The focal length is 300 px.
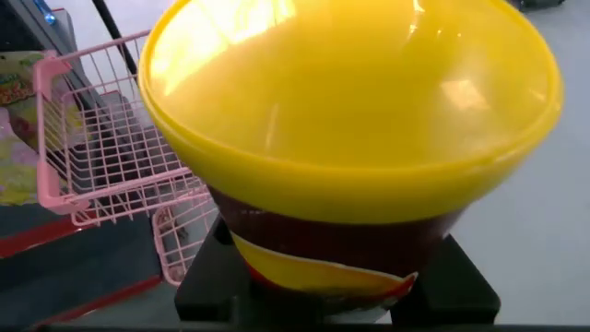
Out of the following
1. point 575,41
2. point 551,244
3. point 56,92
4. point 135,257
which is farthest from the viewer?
point 575,41

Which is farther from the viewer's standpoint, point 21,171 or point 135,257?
point 135,257

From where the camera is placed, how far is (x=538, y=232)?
4.169 feet

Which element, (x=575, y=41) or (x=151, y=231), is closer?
(x=151, y=231)

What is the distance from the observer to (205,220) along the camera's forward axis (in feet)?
3.647

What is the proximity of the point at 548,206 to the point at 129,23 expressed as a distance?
2.256 meters

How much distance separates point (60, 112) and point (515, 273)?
1.512m

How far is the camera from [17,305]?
88.2 centimetres

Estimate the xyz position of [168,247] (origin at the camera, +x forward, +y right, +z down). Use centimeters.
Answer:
(101.8, -42.2, 26.8)

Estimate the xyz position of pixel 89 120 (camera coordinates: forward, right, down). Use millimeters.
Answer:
(630, -425, -99)

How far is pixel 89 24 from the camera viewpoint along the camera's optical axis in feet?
5.374

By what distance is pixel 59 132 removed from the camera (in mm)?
523

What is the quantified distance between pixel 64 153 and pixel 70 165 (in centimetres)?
2.5

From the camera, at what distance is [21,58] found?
0.580 m

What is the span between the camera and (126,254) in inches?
38.25

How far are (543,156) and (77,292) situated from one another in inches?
79.18

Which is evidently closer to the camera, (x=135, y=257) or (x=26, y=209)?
(x=26, y=209)

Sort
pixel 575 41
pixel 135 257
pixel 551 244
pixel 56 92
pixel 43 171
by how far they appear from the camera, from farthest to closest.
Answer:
1. pixel 575 41
2. pixel 551 244
3. pixel 135 257
4. pixel 56 92
5. pixel 43 171

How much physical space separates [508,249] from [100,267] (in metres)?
1.490

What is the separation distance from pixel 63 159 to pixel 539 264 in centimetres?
157.7

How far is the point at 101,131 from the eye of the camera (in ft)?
2.009

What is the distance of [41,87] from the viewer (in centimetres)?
50.3

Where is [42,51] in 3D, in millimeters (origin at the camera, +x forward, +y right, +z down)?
(601, -499, -232)
